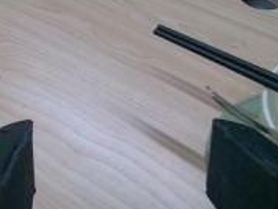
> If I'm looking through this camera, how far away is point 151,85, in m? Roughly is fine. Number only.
0.32
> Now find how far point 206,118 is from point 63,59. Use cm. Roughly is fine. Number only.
15
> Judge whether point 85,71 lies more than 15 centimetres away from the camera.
yep
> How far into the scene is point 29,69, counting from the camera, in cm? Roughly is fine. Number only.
32
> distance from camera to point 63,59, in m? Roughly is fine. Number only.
0.34
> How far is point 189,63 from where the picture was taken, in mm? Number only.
343
